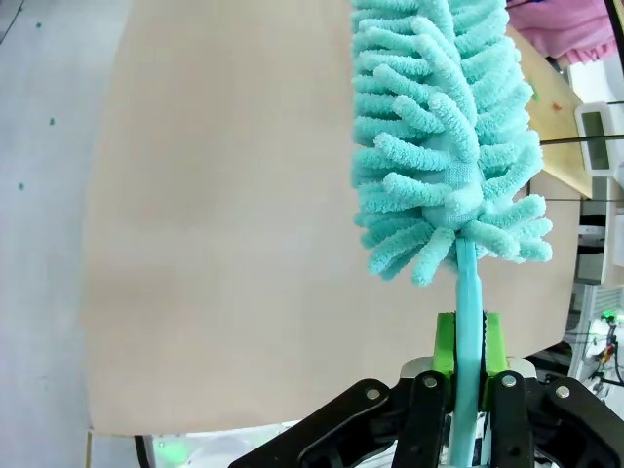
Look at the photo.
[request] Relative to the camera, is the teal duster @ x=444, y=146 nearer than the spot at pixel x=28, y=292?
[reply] Yes
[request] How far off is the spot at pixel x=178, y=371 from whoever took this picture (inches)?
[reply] Approx. 13.7 inches
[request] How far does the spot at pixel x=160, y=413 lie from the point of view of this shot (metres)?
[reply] Approx. 0.333 metres
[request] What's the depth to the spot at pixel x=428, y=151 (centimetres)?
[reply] Approx. 12.8 centimetres
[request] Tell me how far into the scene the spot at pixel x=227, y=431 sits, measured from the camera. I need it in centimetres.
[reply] Approx. 39.8 centimetres
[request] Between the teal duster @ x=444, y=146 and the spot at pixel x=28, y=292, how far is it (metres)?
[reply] Approx. 1.154 metres
